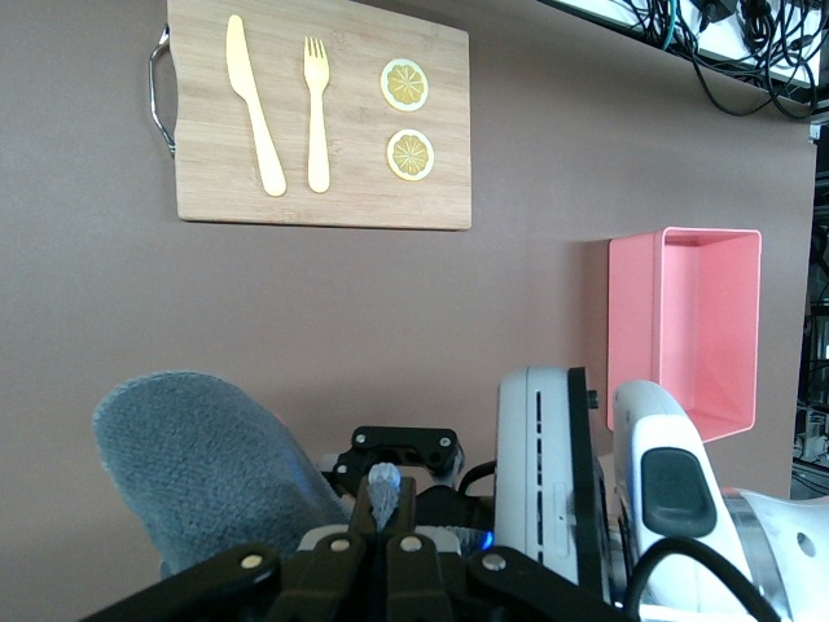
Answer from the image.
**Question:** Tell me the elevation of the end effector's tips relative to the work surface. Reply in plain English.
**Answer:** I'd estimate 16.1 inches.

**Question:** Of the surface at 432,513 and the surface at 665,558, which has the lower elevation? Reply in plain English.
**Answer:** The surface at 432,513 is lower.

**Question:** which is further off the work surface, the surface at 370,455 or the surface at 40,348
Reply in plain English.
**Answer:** It's the surface at 370,455.

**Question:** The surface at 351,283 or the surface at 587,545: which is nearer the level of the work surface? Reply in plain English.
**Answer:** The surface at 351,283 is lower.

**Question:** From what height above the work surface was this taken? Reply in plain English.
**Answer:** It's 21.8 inches up.

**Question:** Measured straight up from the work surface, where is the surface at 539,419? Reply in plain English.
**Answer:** It's 15.1 inches up.

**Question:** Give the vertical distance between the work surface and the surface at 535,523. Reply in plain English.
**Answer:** Its height is 16.0 inches.

